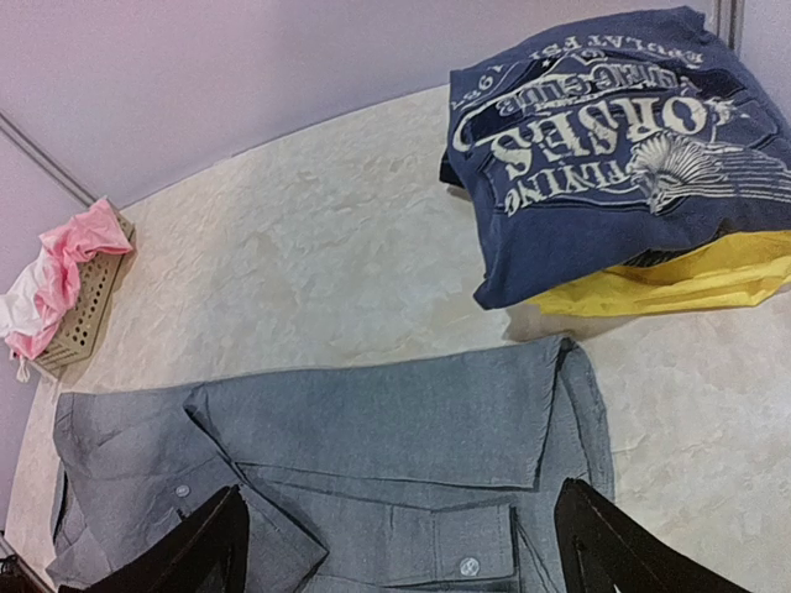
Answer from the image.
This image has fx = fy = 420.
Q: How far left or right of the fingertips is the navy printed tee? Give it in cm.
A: Right 14 cm
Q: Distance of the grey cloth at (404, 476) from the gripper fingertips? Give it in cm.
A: ~19 cm
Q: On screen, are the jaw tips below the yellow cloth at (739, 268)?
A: Yes
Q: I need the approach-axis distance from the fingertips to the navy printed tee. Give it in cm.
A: ~20 cm
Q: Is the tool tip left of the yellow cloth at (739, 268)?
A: Yes
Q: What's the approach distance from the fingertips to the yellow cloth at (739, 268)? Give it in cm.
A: ~16 cm
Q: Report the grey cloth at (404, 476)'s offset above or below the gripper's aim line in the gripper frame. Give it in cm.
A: Down 14 cm
